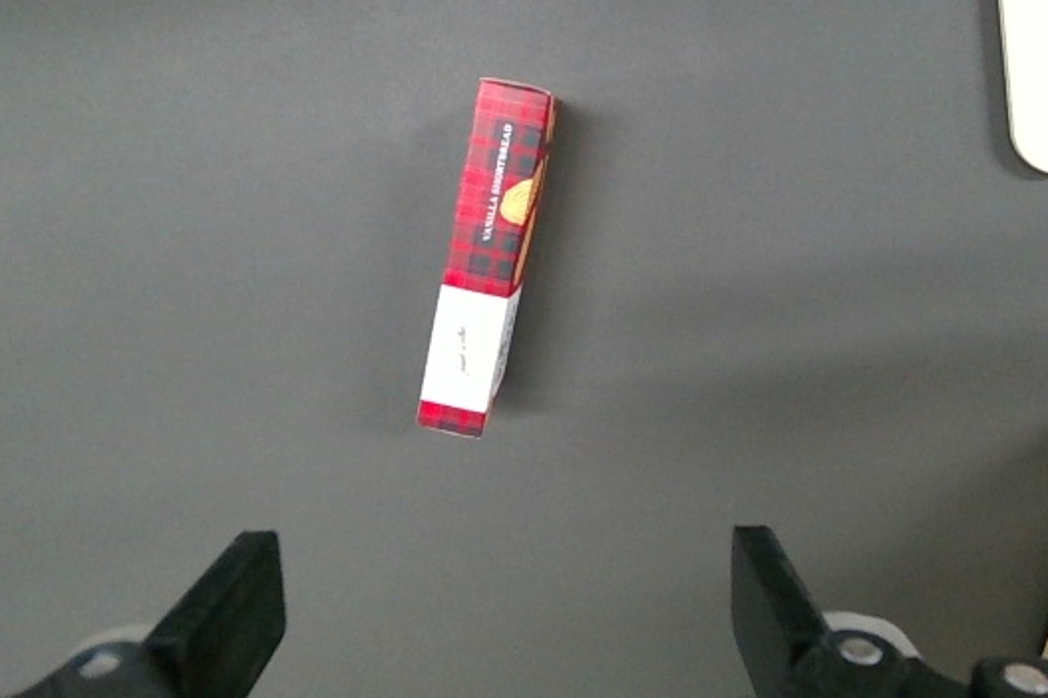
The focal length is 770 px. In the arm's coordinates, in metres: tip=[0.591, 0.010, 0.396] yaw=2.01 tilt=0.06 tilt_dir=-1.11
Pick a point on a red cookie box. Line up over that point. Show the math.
Red cookie box: at (490, 253)
Spot straight below the gripper: (572, 269)
Gap right in the picture ≈ -0.043 m
Gap up in the picture ≈ 0.023 m
Picture right, in the arm's axes = (cos(yaw), sin(yaw)) = (cos(2.01), sin(2.01)) = (-0.425, 0.905)
Picture up, in the arm's axes = (-sin(yaw), cos(yaw)) = (-0.905, -0.425)
Move = gap right × picture right + gap up × picture up = -0.043 × (-0.425, 0.905) + 0.023 × (-0.905, -0.425) = (-0.003, -0.049) m
New position = tip + move = (0.591, 0.010) + (-0.003, -0.049) = (0.588, -0.039) m
Length of the move = √((-0.003)² + (-0.049)²) = 0.049 m
Lined up to begin with (within 0.02 m)? 0.049 ≥ 0.02, so no
